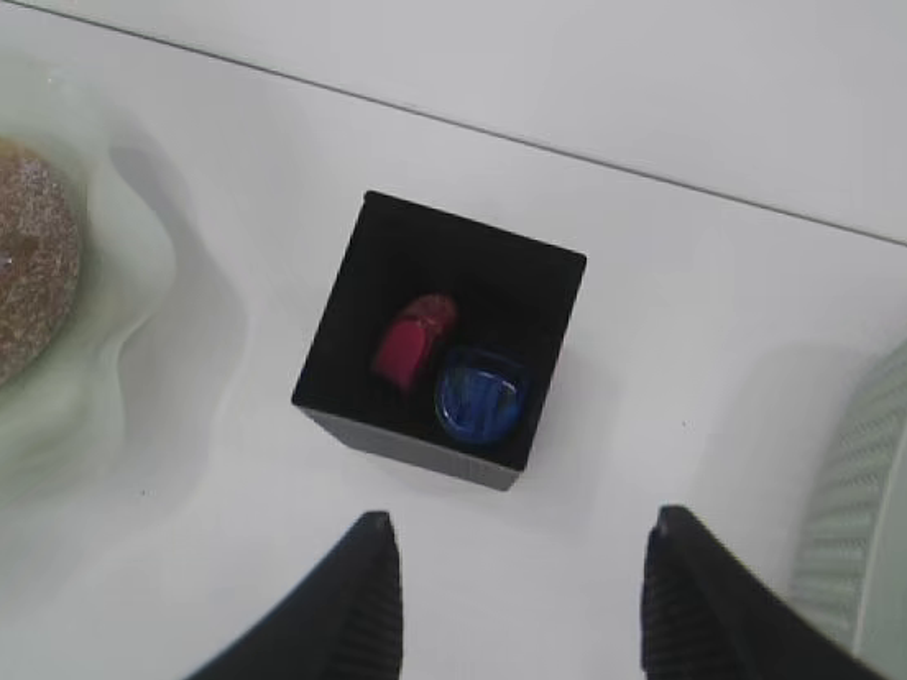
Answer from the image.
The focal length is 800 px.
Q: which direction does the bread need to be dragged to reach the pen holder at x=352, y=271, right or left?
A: right
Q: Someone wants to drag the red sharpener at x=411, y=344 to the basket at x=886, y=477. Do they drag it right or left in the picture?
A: right
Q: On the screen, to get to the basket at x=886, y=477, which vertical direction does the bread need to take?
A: down
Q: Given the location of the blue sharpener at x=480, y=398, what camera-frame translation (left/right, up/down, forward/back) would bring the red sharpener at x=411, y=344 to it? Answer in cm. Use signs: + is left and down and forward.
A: (-2, 2, 3)
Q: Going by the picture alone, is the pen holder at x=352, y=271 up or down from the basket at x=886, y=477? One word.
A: up
